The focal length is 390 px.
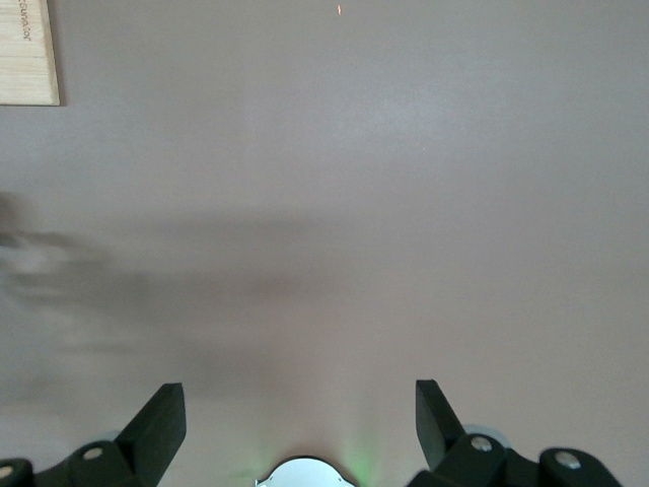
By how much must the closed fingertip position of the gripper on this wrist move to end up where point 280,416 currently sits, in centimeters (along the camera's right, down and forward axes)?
(-7.2, 24.5, 53.0)

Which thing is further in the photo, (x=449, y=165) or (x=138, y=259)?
(x=138, y=259)

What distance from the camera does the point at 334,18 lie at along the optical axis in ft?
1.813

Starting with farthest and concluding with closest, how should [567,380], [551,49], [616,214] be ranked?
[567,380], [616,214], [551,49]

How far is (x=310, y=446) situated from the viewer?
70.6 cm

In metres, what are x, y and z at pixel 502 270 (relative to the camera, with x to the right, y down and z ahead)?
(0.281, 0.041, 0.627)

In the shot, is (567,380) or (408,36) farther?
(567,380)

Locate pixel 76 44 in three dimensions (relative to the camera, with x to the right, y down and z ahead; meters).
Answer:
(-0.366, -0.293, 0.567)

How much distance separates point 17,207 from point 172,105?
30.6 centimetres

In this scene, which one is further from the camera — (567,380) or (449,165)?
(567,380)

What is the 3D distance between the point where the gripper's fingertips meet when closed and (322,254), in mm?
466

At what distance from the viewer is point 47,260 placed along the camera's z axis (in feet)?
2.098

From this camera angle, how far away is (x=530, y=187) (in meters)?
0.598

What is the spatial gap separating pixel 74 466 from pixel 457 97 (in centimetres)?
60.3

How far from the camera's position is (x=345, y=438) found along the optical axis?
70.1 cm

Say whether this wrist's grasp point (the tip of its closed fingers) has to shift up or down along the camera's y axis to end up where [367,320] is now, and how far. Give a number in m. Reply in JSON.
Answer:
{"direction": "down", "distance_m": 0.064}

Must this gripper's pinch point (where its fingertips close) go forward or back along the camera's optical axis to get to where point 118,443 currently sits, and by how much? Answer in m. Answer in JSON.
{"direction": "back", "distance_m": 0.051}

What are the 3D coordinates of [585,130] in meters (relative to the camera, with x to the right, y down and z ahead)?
(0.384, -0.170, 0.577)

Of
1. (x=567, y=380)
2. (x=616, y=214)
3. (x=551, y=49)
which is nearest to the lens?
(x=551, y=49)

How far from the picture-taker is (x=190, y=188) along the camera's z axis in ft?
2.000

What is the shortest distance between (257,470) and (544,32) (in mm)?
856

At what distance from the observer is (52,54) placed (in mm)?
567

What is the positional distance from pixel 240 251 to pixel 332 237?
14.8 cm

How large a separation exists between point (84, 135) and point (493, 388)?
2.563 ft

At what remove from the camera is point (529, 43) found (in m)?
0.554

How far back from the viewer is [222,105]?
1.908 ft

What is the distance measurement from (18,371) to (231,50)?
2.163 ft
